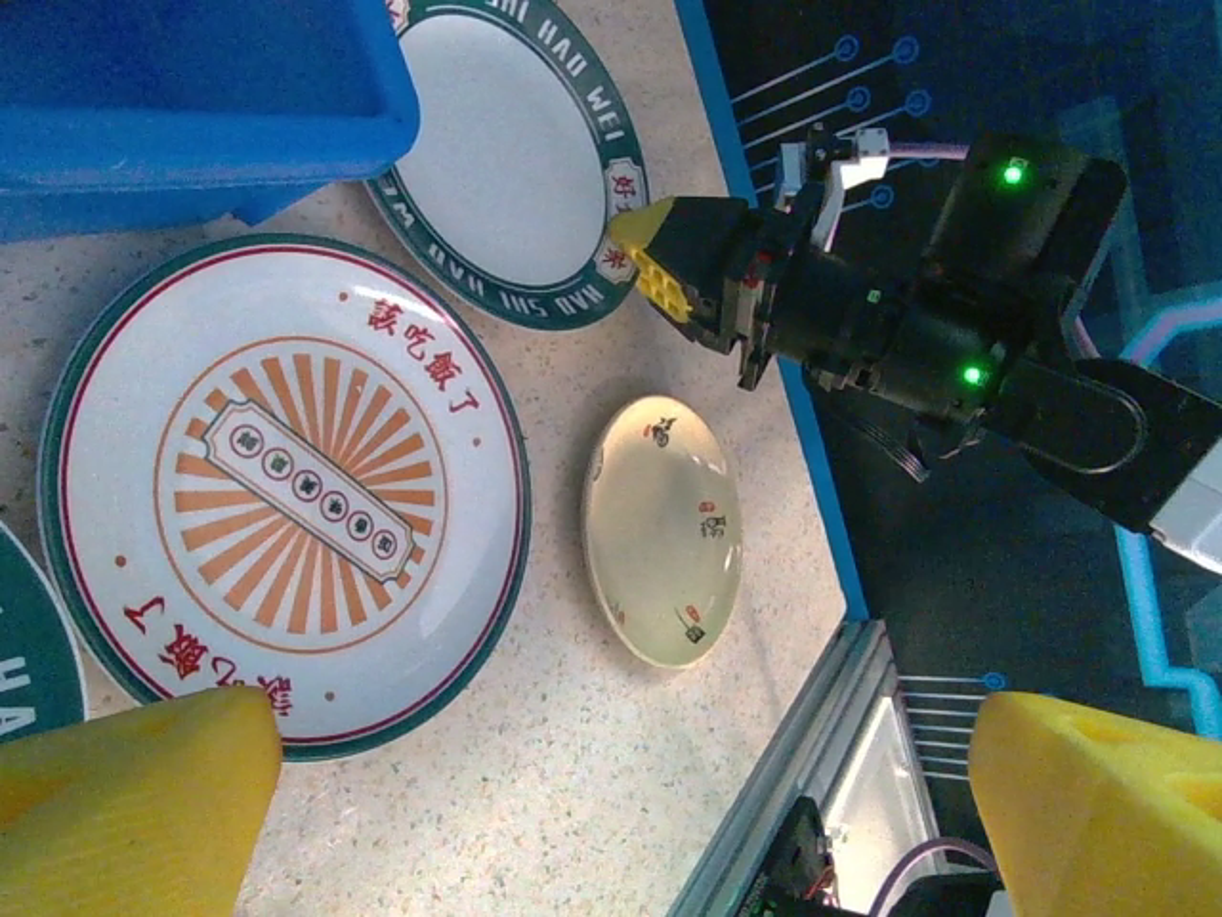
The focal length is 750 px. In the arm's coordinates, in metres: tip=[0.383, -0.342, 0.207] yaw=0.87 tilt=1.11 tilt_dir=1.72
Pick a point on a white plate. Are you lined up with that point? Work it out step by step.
White plate: at (663, 520)
Spot straight below the gripper: (108, 688)
Gap right in the picture: about 0.280 m
Gap up in the picture: about 0.087 m
Picture right, in the arm's axes = (cos(yaw), sin(yaw)) = (cos(0.87), sin(0.87)) = (0.645, 0.764)
Picture up, in the arm's axes = (-sin(yaw), cos(yaw)) = (-0.764, 0.645)
Move = gap right * picture right + gap up * picture up = 0.280 * (0.645, 0.764) + 0.087 * (-0.764, 0.645) = (0.114, 0.270) m
Target = tip + move = (0.383, -0.342) + (0.114, 0.270) = (0.497, -0.072) m
Distance to move = sqrt(0.114^2 + 0.270^2) = 0.293 m
Lined up (within 0.02 m)? 0.293 >= 0.02, so no
